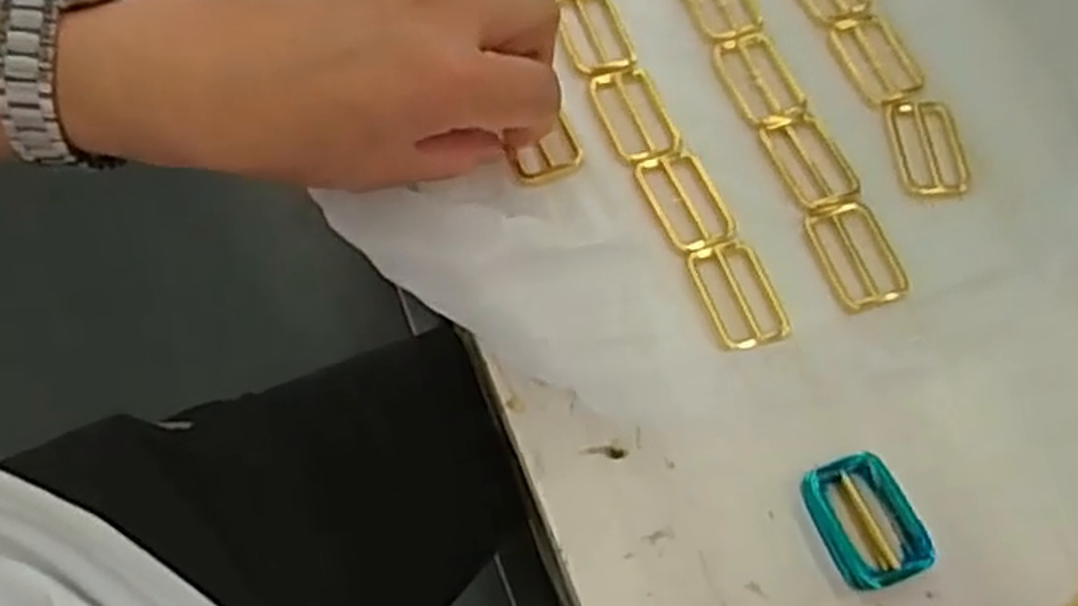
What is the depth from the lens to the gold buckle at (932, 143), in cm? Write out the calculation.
Edges: (912, 99), (941, 198)
Real size parallel to the image plane ~ 4.7 cm
Apparent size = sqrt((941 - 912)**2 + (198 - 99)**2) = 103 px
Focal length ~ 970 px
Distance from the camera = focal length * real size / apparent size = 970 * 4.7 / 103 = 44.3 cm
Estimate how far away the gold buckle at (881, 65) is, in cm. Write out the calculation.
Edges: (849, 18), (902, 99)
Real size parallel to the image plane ~ 4.6 cm
Apparent size = sqrt((902 - 849)**2 + (99 - 18)**2) = 97 px
Distance from the camera = focal length * real size / apparent size = 970 * 4.6 / 97 = 46.0 cm
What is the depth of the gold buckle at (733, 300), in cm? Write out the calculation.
Edges: (715, 243), (761, 346)
Real size parallel to the image plane ~ 4.7 cm
Apparent size = sqrt((761 - 715)**2 + (346 - 243)**2) = 113 px
Distance from the camera = focal length * real size / apparent size = 970 * 4.7 / 113 = 40.3 cm
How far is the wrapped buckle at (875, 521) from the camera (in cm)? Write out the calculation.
Edges: (836, 459), (898, 583)
Real size parallel to the image plane ~ 5.2 cm
Apparent size = sqrt((898 - 836)**2 + (583 - 459)**2) = 139 px
Distance from the camera = focal length * real size / apparent size = 970 * 5.2 / 139 = 36.3 cm
